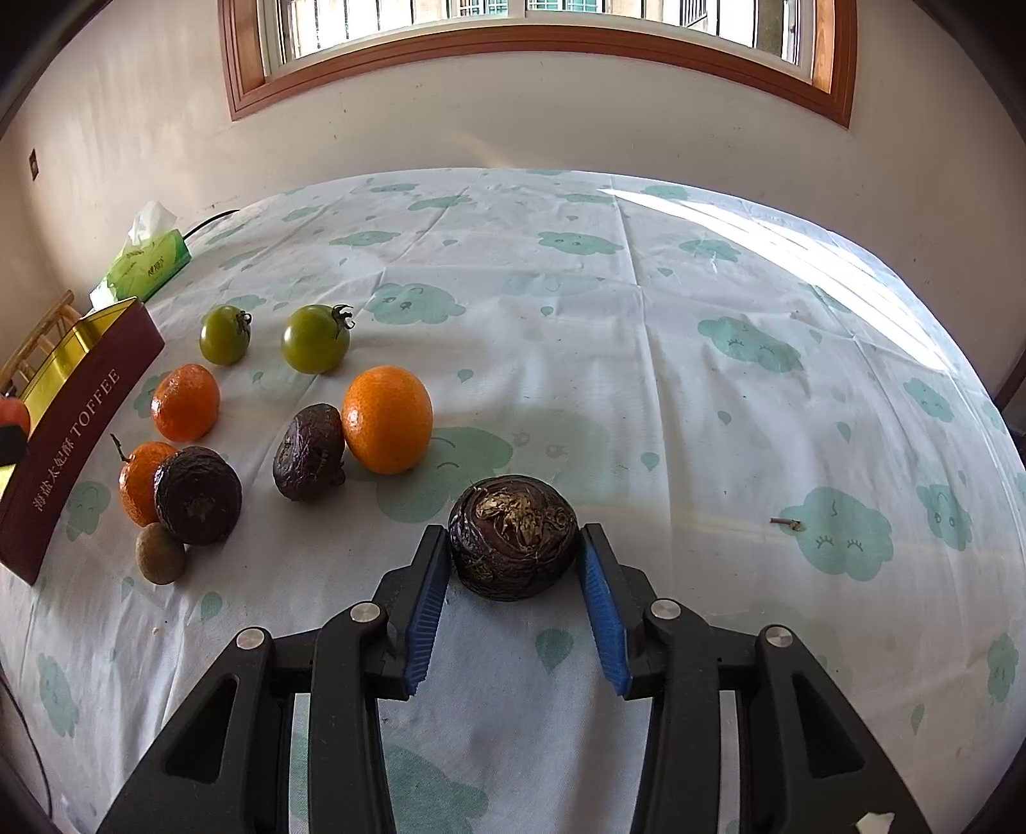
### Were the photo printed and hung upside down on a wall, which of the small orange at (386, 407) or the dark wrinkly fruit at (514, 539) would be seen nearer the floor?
the small orange

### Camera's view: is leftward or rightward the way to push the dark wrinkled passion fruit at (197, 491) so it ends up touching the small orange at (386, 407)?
rightward

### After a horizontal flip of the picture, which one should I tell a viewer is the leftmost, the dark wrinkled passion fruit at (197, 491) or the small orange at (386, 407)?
the small orange

